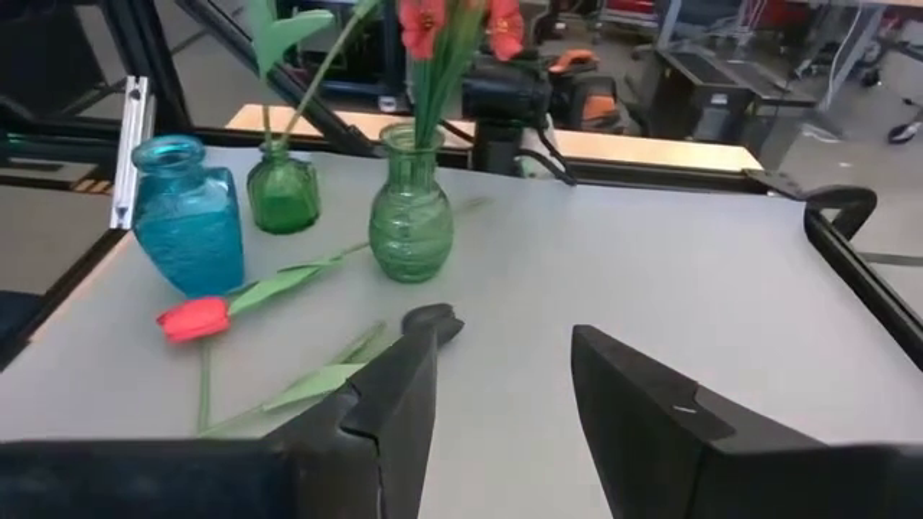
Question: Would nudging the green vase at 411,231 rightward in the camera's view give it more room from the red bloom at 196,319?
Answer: yes

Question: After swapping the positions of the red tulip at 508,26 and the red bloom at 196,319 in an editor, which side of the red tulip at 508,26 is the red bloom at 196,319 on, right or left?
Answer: right

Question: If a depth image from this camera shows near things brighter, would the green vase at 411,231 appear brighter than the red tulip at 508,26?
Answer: no

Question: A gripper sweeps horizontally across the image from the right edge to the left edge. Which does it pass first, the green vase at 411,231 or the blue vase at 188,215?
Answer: the green vase

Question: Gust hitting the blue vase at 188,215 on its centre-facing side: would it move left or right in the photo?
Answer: left

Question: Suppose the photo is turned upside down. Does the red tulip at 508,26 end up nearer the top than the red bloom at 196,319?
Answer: no

